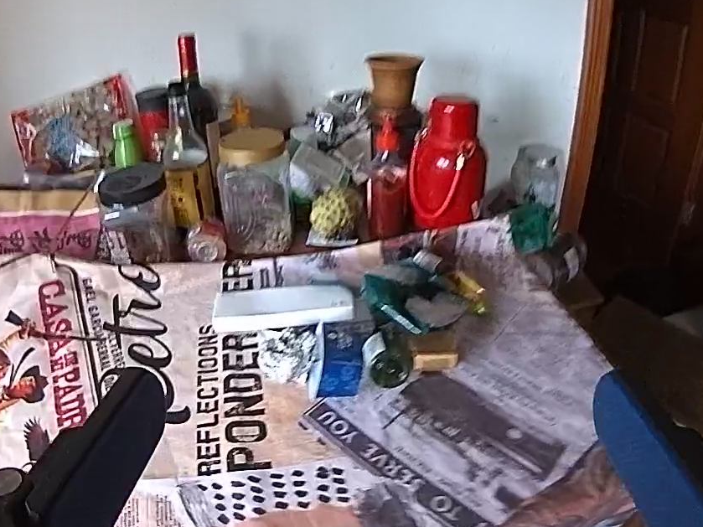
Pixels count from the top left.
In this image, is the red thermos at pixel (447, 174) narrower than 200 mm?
yes

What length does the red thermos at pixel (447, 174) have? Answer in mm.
178 mm

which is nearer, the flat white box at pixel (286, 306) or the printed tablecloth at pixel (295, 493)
the printed tablecloth

